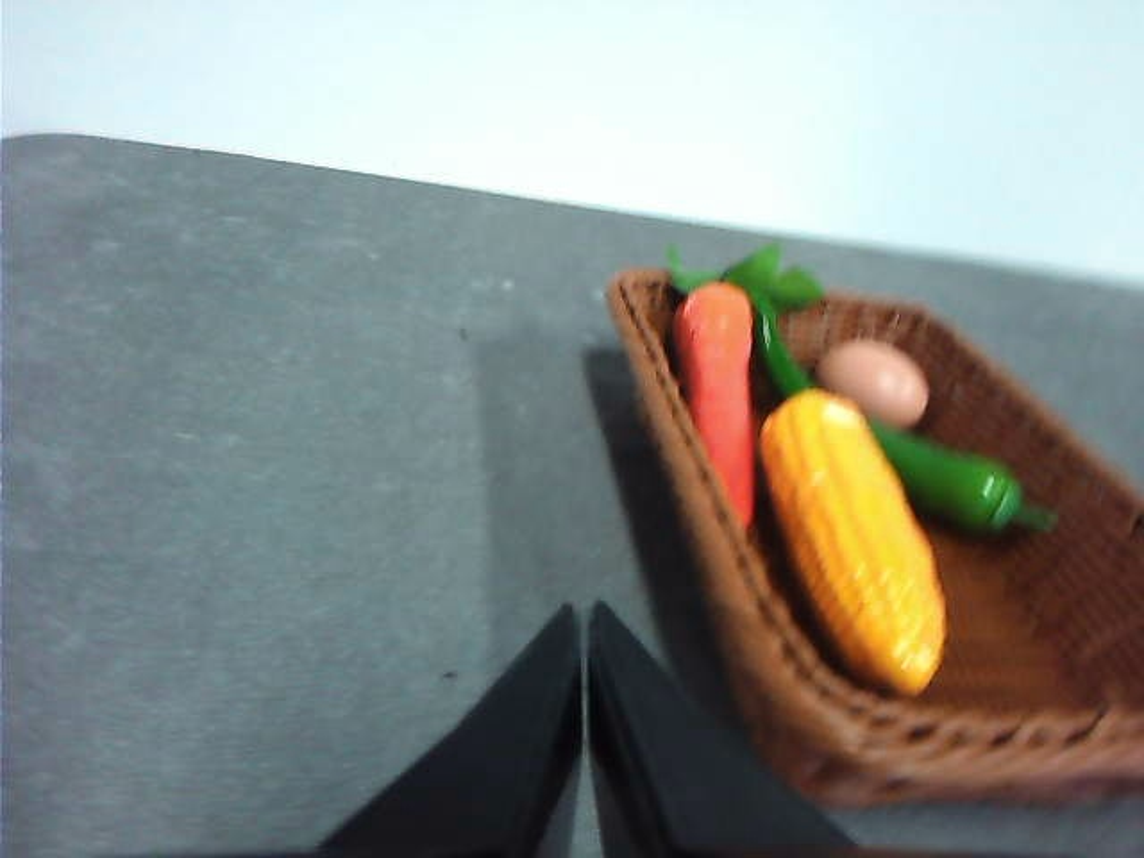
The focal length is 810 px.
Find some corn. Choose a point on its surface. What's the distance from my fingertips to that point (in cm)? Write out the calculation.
Where the fingertips would meet: at (591, 625), depth ~ 12.3 cm
Corn: at (860, 546), depth ~ 27.8 cm
Ahead = object depth - fingertip depth = 27.8 - 12.3 = 15.5 cm
Right of the fingertips ~ 9.3 cm
Down from the fingertips ~ 1.0 cm
Total distance = sqrt(ahead**2 + right**2 + down**2) = sqrt(15.5**2 + 9.3**2 + 1.0**2) = 18.1 cm
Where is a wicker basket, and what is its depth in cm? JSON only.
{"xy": [1050, 737], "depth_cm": 20.8}
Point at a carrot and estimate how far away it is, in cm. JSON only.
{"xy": [712, 317], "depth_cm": 39.2}
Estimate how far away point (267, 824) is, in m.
0.22
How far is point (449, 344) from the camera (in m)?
0.46
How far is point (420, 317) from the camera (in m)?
0.48
